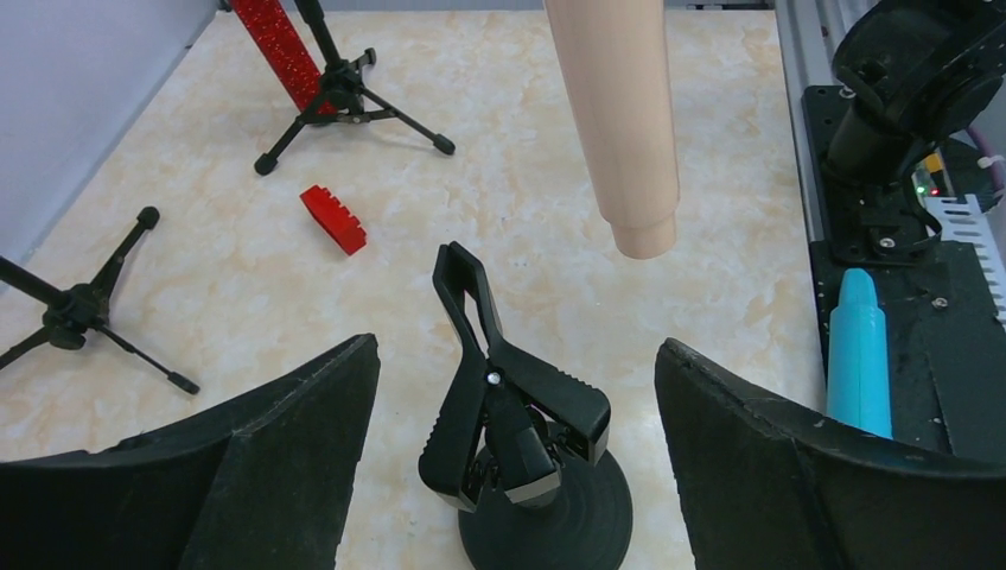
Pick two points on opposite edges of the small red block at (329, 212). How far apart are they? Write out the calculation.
True size ≈ 7.0 cm
Opposite edges: (308, 189), (362, 247)
Apparent size = sqrt((362 - 308)^2 + (247 - 189)^2) = 79 px
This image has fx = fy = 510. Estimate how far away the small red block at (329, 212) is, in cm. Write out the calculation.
Depth = focal length * true size / apparent size = 510 * 7.0 / 79 = 45.2 cm
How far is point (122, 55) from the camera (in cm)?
60.2
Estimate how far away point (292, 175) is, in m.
0.51
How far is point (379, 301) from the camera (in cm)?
42.4
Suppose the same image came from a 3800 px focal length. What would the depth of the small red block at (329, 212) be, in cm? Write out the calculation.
Depth = focal length * true size / apparent size = 3800 * 7.0 / 79 = 336.7 cm
